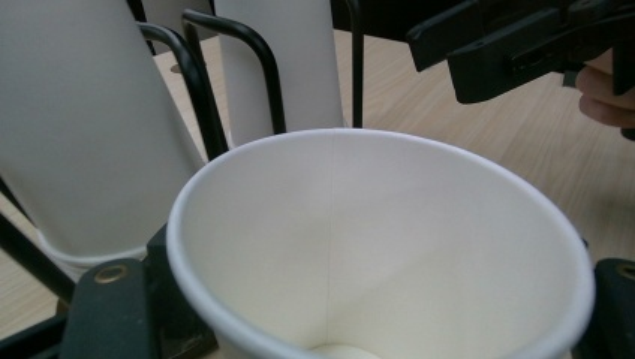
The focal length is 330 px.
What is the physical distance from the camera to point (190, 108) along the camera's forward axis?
13.96 inches

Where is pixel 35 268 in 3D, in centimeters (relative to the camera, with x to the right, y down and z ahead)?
(-9.0, 2.8, 10.3)

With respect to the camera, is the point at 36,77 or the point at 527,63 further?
the point at 527,63

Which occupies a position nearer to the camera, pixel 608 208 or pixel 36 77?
pixel 36 77

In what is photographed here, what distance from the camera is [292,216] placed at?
9.9 centimetres

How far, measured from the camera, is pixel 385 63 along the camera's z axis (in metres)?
0.435

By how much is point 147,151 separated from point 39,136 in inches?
1.19

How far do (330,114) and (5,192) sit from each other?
154 mm

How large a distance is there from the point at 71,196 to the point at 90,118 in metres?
0.029

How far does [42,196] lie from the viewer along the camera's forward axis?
0.107m

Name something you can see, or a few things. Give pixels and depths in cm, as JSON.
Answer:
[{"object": "cup", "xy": [375, 247], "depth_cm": 10.8}]

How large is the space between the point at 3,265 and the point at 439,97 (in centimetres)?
39.1

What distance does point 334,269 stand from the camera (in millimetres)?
119

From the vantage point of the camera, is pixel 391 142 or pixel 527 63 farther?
pixel 527 63

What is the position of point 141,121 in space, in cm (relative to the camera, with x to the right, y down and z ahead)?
(-6.1, -2.0, 11.3)

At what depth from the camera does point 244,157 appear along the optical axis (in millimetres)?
83

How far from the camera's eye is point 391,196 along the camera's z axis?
9.9 centimetres

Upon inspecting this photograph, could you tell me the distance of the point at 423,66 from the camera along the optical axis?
0.607ft
